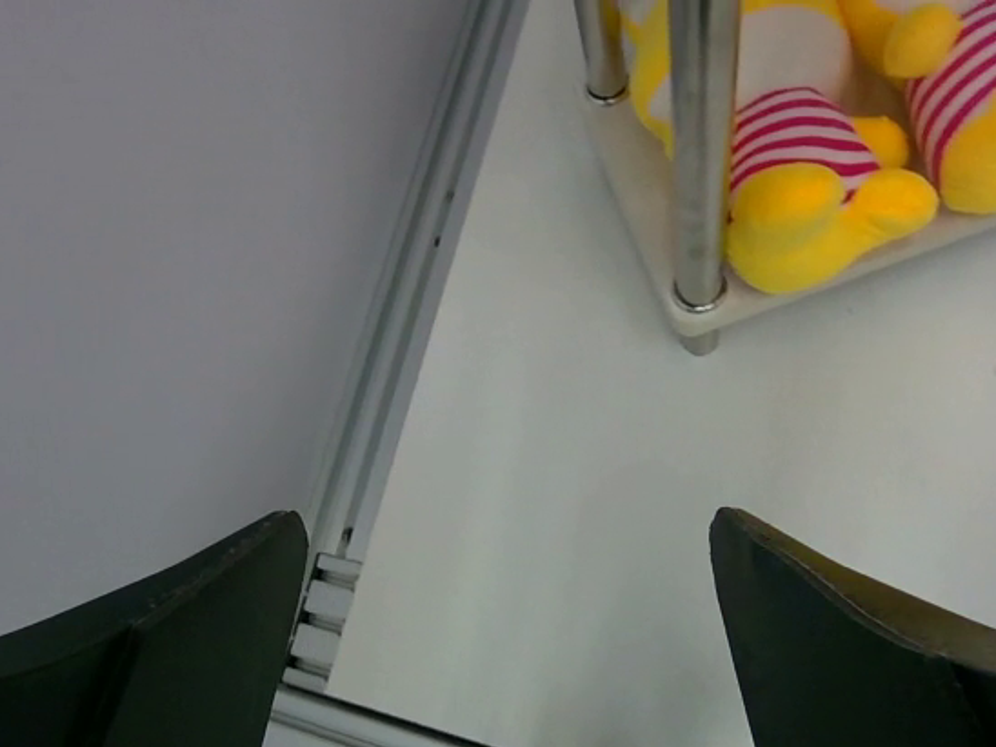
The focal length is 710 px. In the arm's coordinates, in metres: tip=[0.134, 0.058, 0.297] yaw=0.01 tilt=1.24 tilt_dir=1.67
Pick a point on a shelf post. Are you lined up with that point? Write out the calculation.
Shelf post: at (702, 26)
Where the gripper would land if lowered straight down: (628, 638)
Error right in the picture ≈ 0.057 m
Error up in the picture ≈ 0.165 m
Picture right, in the arm's axes = (cos(yaw), sin(yaw)) = (cos(0.01), sin(0.01)) = (1.000, 0.010)
Picture up, in the arm's axes = (-sin(yaw), cos(yaw)) = (-0.010, 1.000)
Move = error right * picture right + error up * picture up = 0.057 * (1.000, 0.010) + 0.165 * (-0.010, 1.000) = (0.055, 0.166) m
Target = tip + move = (0.134, 0.058) + (0.055, 0.166) = (0.189, 0.224) m
Distance to move = sqrt(0.055^2 + 0.166^2) = 0.175 m
Lined up (within 0.02 m)? 0.175 >= 0.02, so no
